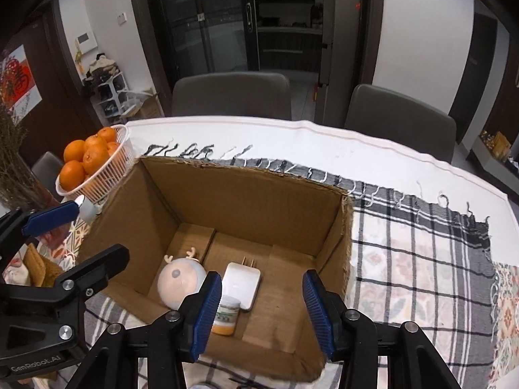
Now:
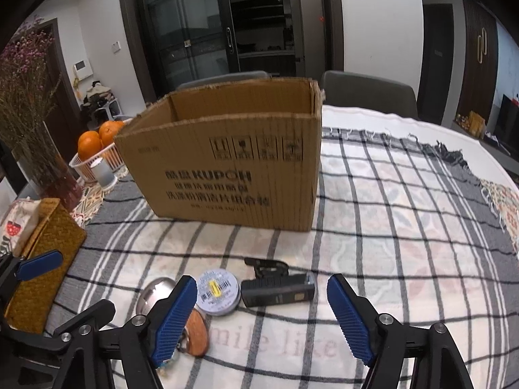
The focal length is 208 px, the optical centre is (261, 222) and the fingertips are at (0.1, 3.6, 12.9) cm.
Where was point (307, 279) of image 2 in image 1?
out of view
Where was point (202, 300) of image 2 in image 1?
out of view
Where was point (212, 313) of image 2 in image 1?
out of view
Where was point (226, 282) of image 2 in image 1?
out of view
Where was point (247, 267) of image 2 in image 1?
[230, 382]
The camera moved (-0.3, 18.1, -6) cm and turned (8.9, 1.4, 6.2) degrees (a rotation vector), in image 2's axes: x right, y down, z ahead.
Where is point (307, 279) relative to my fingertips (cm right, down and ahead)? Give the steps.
In image 1: out of view, so can't triangulate
Estimated depth ≈ 18.6 cm
Right of the camera ≈ 4.4 cm
Down from the camera ≈ 5.4 cm
Offset = (right, down, depth) - fingertips = (4.4, 5.4, 18.6) - (0.1, 3.6, 12.9) = (4.3, 1.8, 5.7) cm
Between the fingers? no
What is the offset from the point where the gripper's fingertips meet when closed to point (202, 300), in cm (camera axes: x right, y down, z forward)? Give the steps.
In image 1: out of view, so can't triangulate
Estimated depth ≈ 19.1 cm
Right of the camera ≈ -5.8 cm
Down from the camera ≈ 7.7 cm
Offset = (right, down, depth) - fingertips = (-5.8, 7.7, 19.1) - (0.1, 3.6, 12.9) = (-5.9, 4.1, 6.2) cm
Between the fingers? no
